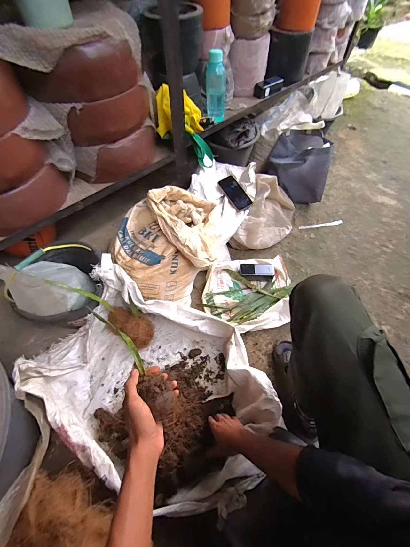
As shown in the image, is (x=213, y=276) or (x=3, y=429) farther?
(x=213, y=276)

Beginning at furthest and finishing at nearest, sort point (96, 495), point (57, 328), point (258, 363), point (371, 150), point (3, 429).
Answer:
point (371, 150), point (57, 328), point (258, 363), point (96, 495), point (3, 429)

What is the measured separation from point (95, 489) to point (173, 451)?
0.205 meters

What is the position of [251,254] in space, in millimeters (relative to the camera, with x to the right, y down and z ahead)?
(193, -79, 1060)

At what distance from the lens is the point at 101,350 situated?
849mm

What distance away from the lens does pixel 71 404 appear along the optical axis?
747mm

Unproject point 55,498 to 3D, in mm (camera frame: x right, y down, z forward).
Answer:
(-332, 499, 567)

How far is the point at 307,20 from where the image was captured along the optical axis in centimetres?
96.8

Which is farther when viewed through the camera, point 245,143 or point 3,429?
point 245,143

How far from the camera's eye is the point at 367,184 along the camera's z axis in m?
1.267

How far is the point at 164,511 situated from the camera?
0.593m

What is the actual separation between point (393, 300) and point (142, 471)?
1.000m

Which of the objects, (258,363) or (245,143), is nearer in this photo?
(258,363)

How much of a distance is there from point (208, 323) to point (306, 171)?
0.731 meters

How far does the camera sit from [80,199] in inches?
31.50

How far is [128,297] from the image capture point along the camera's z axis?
2.561ft

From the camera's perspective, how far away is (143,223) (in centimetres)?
86.0

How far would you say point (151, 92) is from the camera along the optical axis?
2.651ft

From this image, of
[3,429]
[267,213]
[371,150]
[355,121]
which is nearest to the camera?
[3,429]

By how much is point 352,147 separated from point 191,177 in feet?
3.291

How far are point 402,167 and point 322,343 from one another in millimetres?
1343

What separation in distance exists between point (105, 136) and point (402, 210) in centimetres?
127.9

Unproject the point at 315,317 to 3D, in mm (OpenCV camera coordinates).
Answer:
(177, 71, 408)
